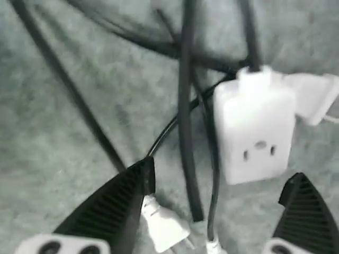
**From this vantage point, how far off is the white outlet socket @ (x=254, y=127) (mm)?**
110 millimetres

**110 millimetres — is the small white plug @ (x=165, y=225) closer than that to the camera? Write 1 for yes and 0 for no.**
0

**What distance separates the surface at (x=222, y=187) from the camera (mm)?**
144 millimetres

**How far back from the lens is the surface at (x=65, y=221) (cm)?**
8.3 centimetres

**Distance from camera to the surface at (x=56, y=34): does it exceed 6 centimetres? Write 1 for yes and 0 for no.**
1

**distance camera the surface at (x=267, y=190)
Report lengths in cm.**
14.4 centimetres

